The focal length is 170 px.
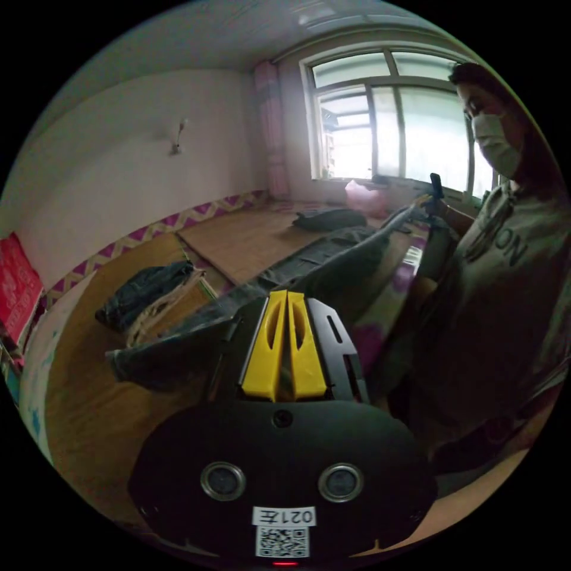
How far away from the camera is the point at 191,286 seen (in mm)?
677

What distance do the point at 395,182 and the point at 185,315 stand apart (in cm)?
237.6

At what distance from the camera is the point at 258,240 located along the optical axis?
113.1 centimetres

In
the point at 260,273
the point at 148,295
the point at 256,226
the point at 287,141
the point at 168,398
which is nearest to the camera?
the point at 168,398

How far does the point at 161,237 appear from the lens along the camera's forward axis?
5.216 ft

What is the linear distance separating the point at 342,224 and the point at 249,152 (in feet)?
6.75

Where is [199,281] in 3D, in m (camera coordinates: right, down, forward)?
(-0.407, -0.044, 0.721)

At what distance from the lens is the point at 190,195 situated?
179.6cm

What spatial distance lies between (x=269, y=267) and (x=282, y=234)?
0.49 m

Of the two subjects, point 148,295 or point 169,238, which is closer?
point 148,295

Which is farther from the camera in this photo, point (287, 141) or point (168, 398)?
point (287, 141)

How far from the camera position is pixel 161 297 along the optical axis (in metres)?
0.57

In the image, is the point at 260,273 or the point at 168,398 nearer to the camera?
the point at 168,398

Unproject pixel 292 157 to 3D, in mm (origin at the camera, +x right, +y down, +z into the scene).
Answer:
(77, -1950, 2012)

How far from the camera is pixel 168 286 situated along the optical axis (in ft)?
1.99

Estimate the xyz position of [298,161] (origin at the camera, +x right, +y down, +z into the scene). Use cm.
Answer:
(17.0, -186.2, 200.8)

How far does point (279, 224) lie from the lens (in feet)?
4.61

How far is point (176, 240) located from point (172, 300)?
1.11m

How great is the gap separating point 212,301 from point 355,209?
5.247 ft

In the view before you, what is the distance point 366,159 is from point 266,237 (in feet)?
5.99

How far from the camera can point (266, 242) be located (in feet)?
3.58

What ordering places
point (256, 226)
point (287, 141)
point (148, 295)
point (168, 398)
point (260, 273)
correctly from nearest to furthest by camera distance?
point (168, 398), point (148, 295), point (260, 273), point (256, 226), point (287, 141)

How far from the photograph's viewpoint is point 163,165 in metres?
1.36
